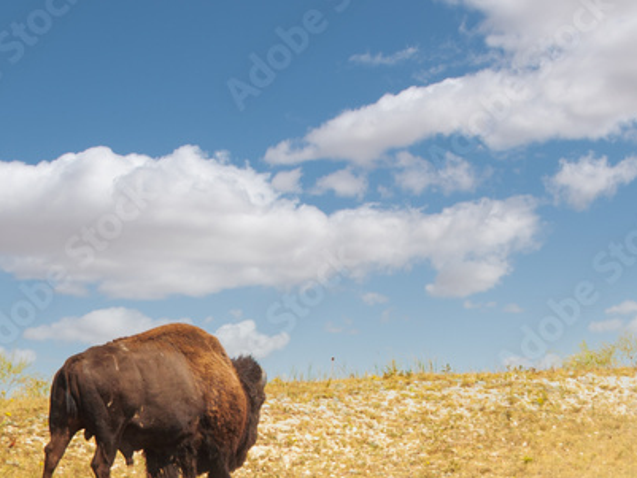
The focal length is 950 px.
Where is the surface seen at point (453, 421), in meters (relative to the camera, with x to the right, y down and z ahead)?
(2.79, 3.78, 19.13)

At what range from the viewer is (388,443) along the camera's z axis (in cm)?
1779

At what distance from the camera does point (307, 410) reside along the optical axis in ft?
63.5

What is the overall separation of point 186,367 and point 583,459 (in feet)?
27.4

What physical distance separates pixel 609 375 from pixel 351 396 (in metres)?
6.58

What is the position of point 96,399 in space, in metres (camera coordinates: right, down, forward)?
(-2.58, 1.91, 11.29)

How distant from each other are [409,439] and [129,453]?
738cm

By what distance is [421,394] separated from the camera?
2075cm

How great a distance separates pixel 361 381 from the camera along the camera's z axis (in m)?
22.4

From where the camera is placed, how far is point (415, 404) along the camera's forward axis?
20.2 m

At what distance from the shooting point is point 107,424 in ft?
37.2

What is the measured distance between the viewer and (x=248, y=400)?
1286 centimetres

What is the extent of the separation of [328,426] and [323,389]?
9.58 feet

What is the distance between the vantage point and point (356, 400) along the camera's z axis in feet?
66.6

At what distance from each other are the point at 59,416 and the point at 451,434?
915cm

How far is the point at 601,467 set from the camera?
16.1 meters

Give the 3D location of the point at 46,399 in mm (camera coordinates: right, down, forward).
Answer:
(-5715, 3464, 20559)

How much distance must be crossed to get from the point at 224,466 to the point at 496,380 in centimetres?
1155
